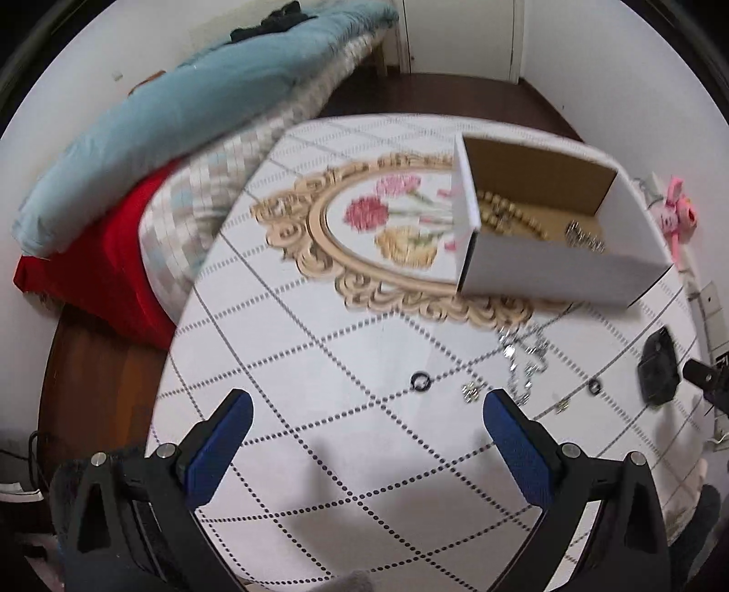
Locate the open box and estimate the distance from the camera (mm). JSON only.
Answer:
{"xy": [547, 264], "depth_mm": 154}

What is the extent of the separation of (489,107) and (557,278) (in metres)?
1.646

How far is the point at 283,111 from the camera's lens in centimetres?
42.3

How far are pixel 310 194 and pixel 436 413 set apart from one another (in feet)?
0.815

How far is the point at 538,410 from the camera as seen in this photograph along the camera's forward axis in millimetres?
159

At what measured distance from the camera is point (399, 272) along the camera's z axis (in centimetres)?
22.3

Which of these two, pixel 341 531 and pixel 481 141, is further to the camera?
pixel 481 141

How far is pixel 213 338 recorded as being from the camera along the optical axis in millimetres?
217

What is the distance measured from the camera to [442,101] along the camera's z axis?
1.250 meters

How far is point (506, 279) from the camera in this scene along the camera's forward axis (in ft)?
0.581

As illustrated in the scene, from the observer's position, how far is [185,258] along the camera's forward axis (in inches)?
11.24

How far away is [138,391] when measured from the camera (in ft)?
2.203

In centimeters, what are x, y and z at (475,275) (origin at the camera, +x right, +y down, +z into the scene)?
(7.4, -2.3, 18.0)

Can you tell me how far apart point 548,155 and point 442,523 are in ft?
0.993

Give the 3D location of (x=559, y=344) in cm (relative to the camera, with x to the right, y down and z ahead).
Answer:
(14.8, 2.7, 17.7)

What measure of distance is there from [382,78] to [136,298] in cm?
212.1

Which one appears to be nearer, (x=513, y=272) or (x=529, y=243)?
(x=529, y=243)

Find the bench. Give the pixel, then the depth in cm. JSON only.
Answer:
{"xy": [319, 456], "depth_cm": 16.7}

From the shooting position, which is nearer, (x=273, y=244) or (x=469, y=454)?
(x=469, y=454)
